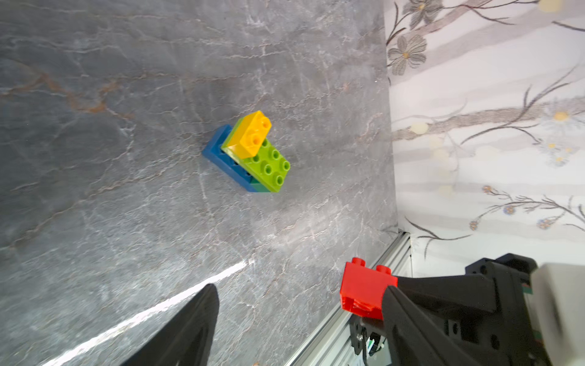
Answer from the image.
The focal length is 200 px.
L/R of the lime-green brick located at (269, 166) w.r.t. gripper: left
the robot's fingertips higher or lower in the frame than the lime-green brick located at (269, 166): lower
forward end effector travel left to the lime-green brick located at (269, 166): 4.3 inches
